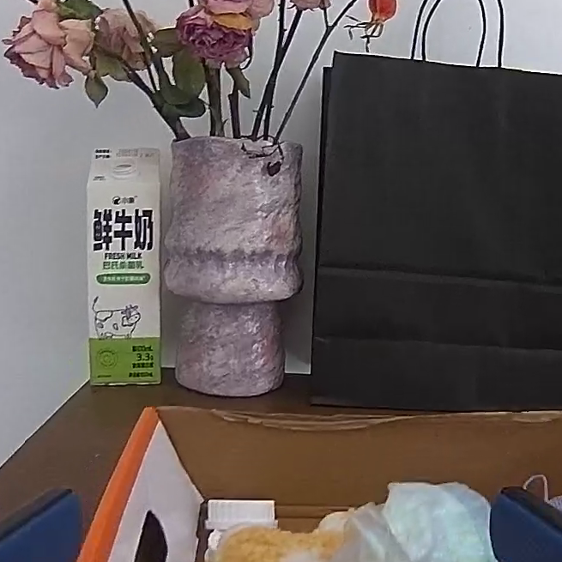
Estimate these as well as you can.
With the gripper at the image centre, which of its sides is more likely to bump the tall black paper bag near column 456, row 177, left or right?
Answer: right
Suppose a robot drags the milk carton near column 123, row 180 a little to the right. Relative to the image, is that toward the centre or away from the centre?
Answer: toward the centre
